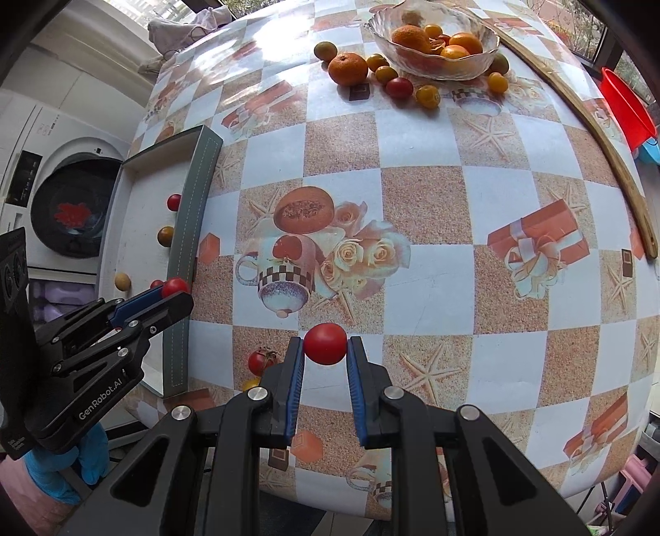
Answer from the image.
[request] Does the spot at <498, 163> lie farther from the camera than the spot at <178, 254>? (yes/no)
[reply] No
[request] What's the depth of the loose mandarin at <347, 68> in this frame? Round it. Spell it out.
[reply] Seventeen centimetres
[request] closer one? the spot at <220, 132> / the stemmed red tomato at <258, 359>
[reply] The stemmed red tomato at <258, 359>
[request] depth from camera for the spot at <253, 311>
Round it. Spell it out.
[reply] Twenty-one centimetres
[request] Between the spot at <240, 349> and the spot at <193, 89>, which is nearer the lens?
[reply] The spot at <240, 349>
[request] depth of the spot at <177, 91>
Round it. Spell it out.
[reply] Thirty-one centimetres
